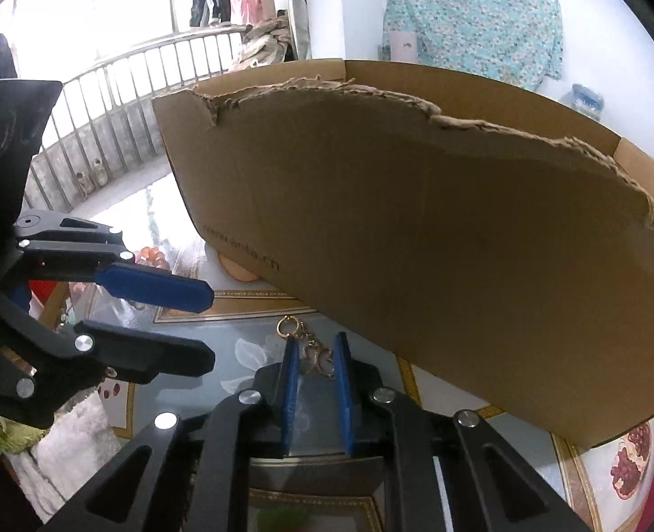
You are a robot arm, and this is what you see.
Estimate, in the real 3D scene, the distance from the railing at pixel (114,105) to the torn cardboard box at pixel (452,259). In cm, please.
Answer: 261.2cm
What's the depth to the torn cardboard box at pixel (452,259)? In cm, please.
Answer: 7.5cm
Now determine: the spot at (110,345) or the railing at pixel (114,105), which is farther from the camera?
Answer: the railing at pixel (114,105)
